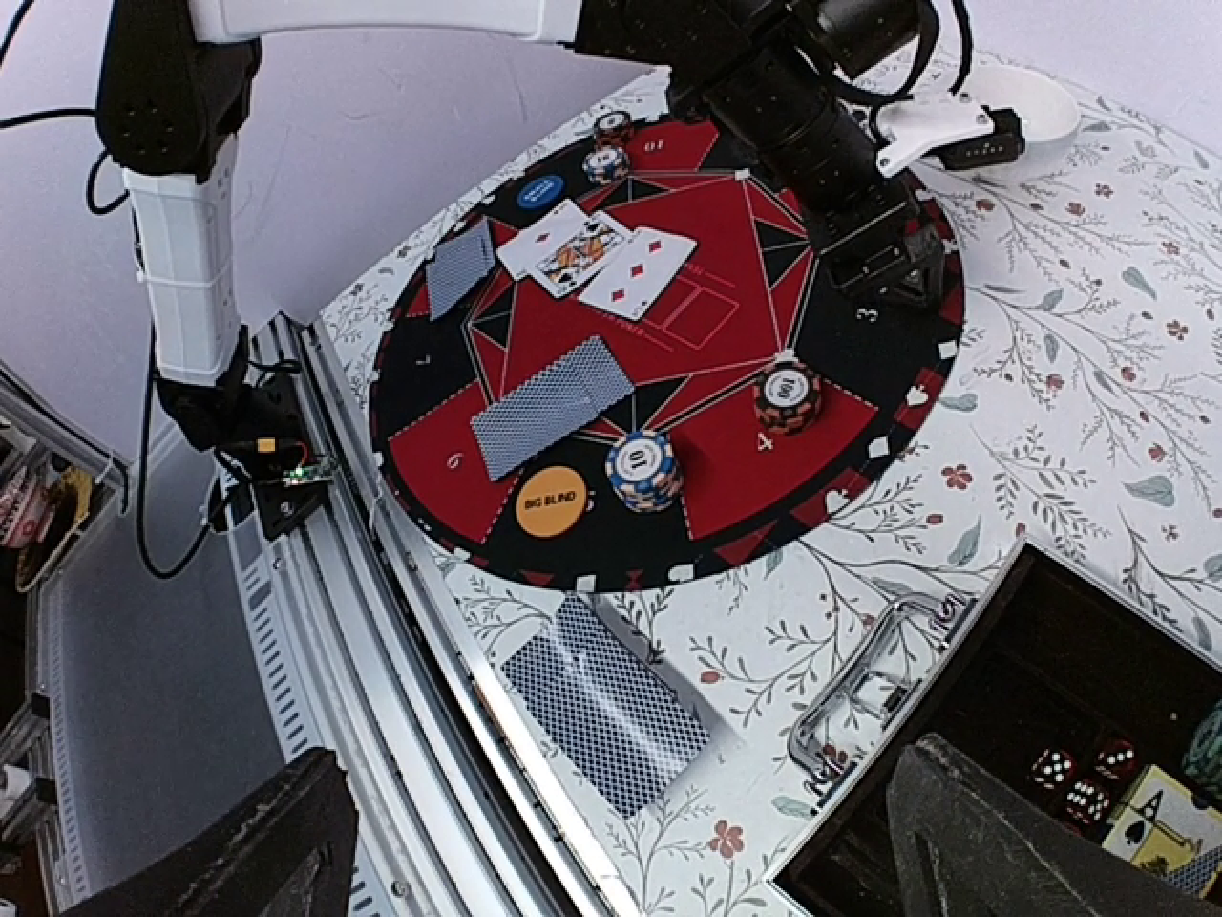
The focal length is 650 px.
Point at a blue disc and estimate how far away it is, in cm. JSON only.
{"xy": [541, 191], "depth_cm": 59.3}
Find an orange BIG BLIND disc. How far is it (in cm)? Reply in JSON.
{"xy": [550, 503], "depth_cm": 40.7}
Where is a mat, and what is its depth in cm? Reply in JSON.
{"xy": [478, 459], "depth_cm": 45.2}
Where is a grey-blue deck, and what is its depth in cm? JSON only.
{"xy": [611, 707], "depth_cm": 31.8}
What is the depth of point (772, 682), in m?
0.31
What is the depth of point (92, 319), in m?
0.55
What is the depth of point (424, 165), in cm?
66.7
